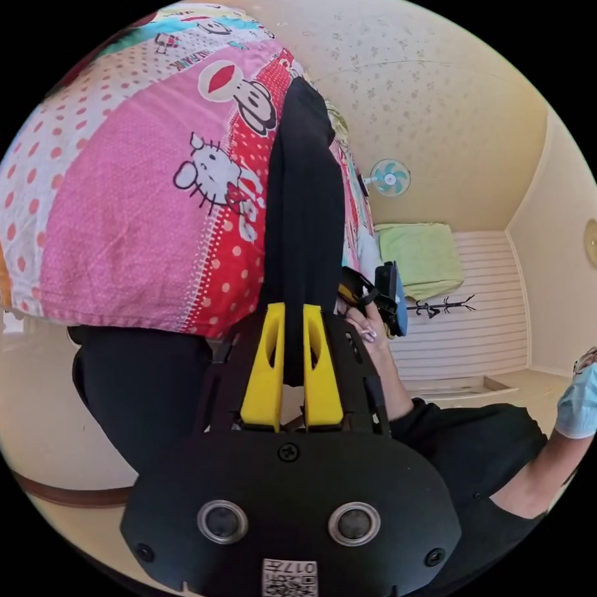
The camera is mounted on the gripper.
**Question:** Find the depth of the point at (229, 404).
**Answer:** Roughly 61 millimeters

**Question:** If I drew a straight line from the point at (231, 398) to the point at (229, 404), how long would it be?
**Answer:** Roughly 3 millimeters

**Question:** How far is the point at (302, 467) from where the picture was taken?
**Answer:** Roughly 38 millimeters

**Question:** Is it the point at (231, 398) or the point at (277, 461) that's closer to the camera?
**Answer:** The point at (277, 461)

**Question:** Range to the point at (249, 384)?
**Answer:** Roughly 70 millimeters

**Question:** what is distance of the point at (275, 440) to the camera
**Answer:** Roughly 45 millimeters

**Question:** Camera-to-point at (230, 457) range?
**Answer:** Roughly 39 millimeters

